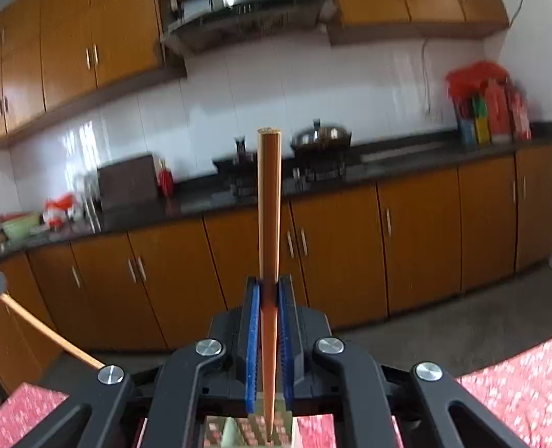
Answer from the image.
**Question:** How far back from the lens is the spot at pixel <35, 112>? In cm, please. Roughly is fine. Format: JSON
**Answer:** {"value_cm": 140}

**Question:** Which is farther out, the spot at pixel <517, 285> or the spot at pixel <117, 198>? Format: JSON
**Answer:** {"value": "spot at pixel <117, 198>"}

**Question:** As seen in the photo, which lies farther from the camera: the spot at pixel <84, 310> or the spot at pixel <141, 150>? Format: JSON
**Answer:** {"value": "spot at pixel <141, 150>"}

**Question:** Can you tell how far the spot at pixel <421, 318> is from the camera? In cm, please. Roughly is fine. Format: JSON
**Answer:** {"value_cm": 144}

